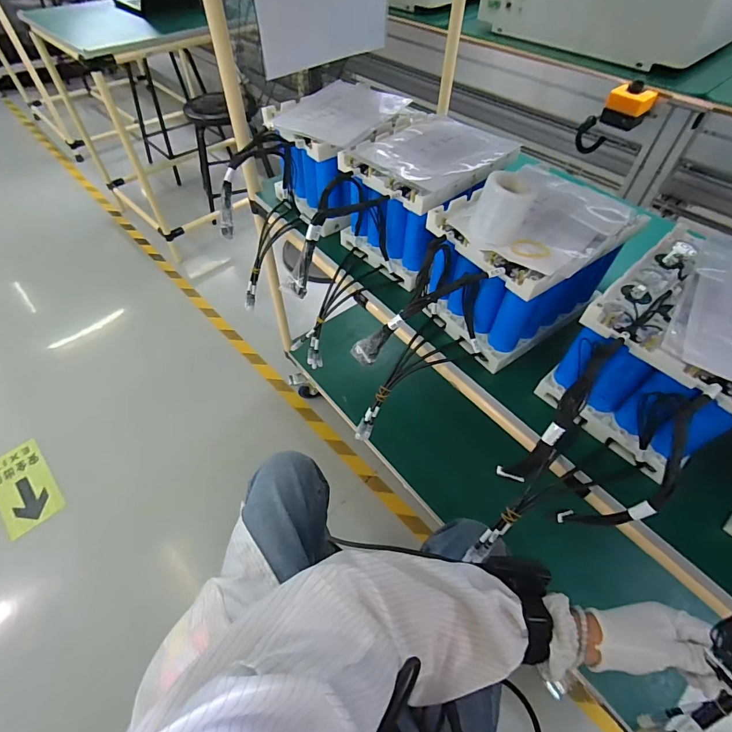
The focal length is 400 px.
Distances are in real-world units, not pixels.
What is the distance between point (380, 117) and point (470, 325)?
405 millimetres

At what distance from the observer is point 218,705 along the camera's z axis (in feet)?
0.567

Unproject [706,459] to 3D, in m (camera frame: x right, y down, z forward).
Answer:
(0.444, 0.122, 0.520)

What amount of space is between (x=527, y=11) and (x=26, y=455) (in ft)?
6.152

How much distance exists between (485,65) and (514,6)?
0.131 meters

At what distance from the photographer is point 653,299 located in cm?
43.4

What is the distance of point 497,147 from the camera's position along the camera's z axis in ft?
1.977

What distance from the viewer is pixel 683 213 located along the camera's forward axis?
138.2 cm

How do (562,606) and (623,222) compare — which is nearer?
(562,606)

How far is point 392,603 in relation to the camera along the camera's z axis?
0.359 metres

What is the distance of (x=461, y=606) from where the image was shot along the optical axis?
1.230 ft

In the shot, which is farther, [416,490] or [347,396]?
[347,396]

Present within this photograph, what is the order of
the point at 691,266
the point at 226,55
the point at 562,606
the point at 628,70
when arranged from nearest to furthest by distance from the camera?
the point at 562,606 < the point at 691,266 < the point at 226,55 < the point at 628,70

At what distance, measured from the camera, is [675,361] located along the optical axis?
1.235 ft

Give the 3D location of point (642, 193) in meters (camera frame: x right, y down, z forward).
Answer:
(0.658, -0.410, 0.949)

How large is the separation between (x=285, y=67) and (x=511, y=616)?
90.1cm

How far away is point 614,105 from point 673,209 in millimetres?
706

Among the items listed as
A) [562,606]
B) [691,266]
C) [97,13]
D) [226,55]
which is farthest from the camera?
[97,13]

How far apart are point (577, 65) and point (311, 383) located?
107.1 centimetres

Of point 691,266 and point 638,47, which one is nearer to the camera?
point 691,266

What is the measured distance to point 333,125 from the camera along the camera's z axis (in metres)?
0.643

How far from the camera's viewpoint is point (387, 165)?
0.572m

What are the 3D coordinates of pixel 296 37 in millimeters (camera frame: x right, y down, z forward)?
(-124, -585, 702)
